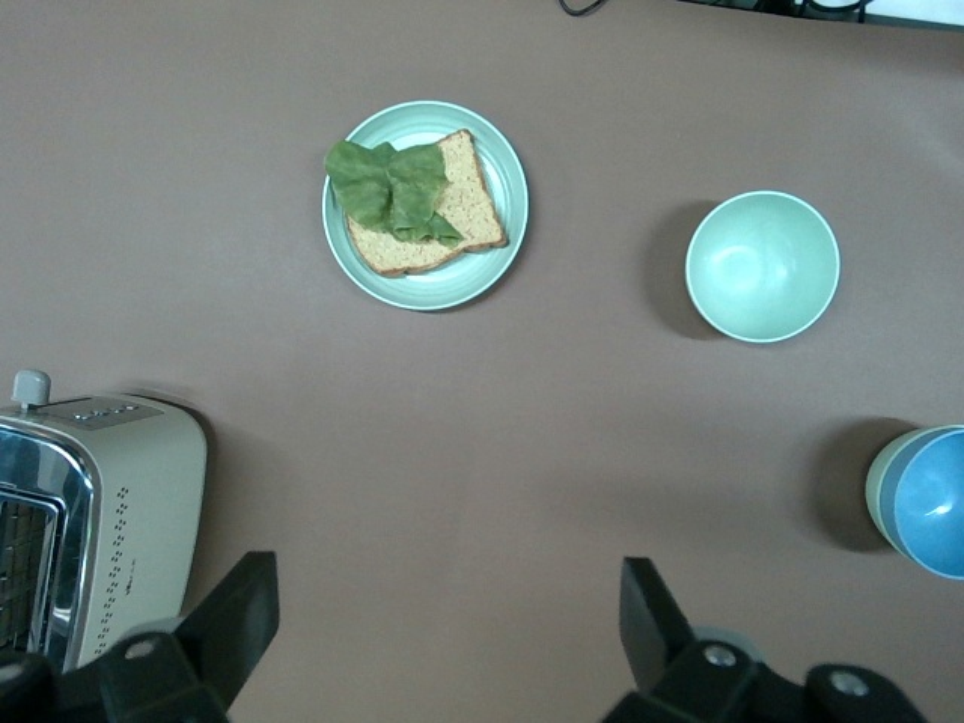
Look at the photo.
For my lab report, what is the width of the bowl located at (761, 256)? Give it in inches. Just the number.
5.2
